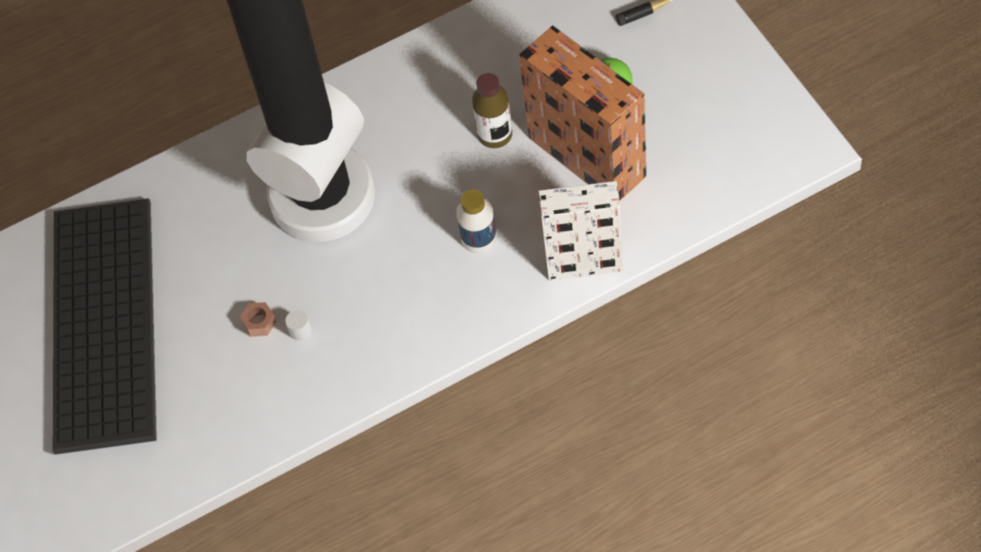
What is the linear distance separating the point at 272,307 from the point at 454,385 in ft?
2.44

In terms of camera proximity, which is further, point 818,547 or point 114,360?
point 818,547

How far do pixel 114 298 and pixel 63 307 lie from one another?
0.223ft

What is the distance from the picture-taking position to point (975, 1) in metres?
3.51

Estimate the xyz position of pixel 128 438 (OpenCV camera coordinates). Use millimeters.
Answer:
(-454, 203, 2422)

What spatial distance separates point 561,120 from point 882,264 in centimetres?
97.2

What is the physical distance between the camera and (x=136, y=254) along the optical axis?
2552 mm

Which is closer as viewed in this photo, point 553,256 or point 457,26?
point 553,256

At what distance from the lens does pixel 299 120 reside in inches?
93.04

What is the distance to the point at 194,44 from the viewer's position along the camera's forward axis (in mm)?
3608

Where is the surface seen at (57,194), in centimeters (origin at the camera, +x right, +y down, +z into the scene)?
(-77.8, -14.6, 346.6)

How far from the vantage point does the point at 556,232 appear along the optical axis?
2.40 meters

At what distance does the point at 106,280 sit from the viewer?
2.54 metres

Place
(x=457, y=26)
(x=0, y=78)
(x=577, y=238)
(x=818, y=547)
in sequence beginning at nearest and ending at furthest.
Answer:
(x=577, y=238)
(x=457, y=26)
(x=818, y=547)
(x=0, y=78)

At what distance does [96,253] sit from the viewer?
2.56 metres

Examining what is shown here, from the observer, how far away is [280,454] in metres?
2.41

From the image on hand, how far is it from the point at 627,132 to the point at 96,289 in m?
0.72
